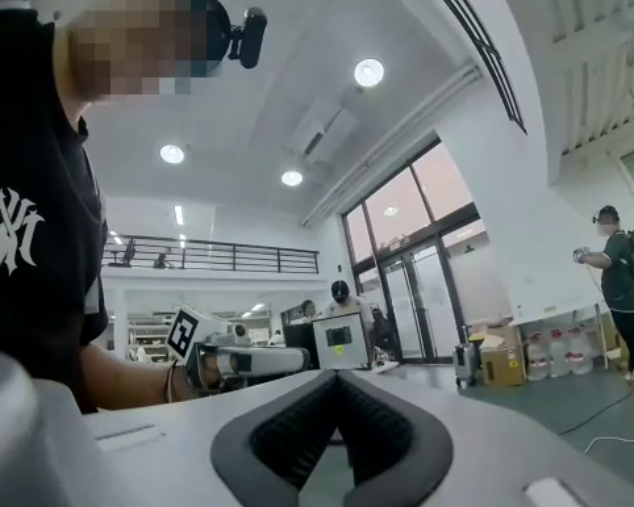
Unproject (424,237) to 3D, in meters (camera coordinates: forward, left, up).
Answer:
(3.720, -2.172, 0.366)

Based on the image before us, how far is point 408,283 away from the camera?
4019 millimetres

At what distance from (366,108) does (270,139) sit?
242.2cm

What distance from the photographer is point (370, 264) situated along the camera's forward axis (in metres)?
5.027

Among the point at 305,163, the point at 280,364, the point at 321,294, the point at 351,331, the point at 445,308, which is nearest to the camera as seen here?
the point at 280,364

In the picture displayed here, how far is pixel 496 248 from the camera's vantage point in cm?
236.2

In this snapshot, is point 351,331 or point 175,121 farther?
point 175,121

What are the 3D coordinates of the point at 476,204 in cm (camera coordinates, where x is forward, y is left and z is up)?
(268.2, -260.9, 87.7)

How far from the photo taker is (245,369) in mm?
199

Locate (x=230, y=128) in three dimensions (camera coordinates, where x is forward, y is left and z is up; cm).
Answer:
(420.7, 205.3, 297.2)

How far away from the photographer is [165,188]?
4.946m

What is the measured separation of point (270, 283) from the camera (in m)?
5.460

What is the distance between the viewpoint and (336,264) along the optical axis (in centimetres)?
586.2

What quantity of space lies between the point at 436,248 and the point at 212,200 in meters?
6.057

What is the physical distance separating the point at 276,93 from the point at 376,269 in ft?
15.134

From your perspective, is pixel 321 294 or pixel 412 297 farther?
pixel 321 294

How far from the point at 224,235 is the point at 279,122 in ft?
10.803

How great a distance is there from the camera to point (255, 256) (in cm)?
565.3

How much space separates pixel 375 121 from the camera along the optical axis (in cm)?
425.8

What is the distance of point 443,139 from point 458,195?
1149 mm

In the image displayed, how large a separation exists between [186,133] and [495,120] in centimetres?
628.6

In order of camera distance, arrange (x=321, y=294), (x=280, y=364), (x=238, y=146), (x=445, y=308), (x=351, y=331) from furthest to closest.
(x=321, y=294) > (x=238, y=146) > (x=445, y=308) > (x=351, y=331) > (x=280, y=364)
